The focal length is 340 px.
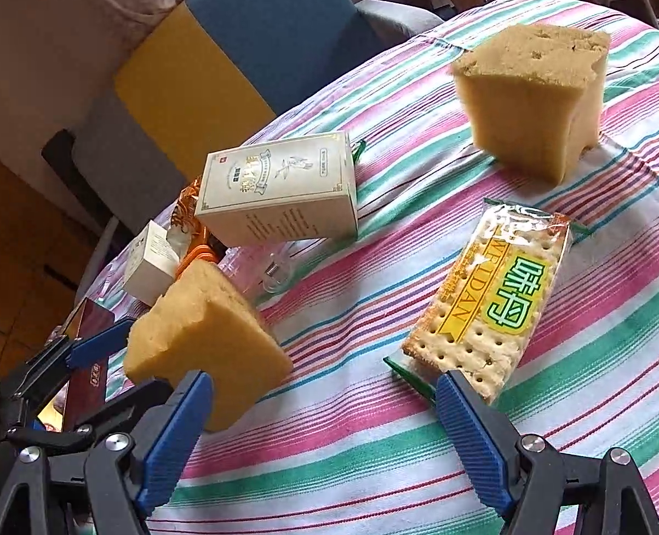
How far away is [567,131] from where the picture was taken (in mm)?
119

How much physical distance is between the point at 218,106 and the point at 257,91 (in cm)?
12.8

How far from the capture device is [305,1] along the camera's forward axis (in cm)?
70.6

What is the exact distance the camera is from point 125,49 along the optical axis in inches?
35.12

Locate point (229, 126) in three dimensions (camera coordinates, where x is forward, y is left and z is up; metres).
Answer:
(0.929, 0.300, 0.431)

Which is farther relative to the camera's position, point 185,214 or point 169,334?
point 185,214

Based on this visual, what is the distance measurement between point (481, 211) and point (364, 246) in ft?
0.247

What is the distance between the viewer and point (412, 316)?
163mm

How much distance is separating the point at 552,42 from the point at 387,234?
0.150 meters

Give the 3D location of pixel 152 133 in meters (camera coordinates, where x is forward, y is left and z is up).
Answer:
(0.931, 0.576, 0.443)

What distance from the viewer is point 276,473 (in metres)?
0.151

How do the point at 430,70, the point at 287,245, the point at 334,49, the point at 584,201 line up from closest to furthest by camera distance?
the point at 584,201 < the point at 287,245 < the point at 430,70 < the point at 334,49

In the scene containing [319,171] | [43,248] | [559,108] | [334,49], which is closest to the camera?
[559,108]

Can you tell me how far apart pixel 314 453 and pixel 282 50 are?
0.953 m

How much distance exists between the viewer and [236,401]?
177 millimetres

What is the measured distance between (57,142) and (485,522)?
5.399 ft

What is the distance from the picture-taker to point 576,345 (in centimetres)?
10.7

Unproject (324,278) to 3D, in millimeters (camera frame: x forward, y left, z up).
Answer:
(214, 3, -7)

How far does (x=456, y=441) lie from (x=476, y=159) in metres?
0.173

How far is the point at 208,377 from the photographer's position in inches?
4.31

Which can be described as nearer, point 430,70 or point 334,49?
point 430,70

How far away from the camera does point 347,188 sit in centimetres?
18.3
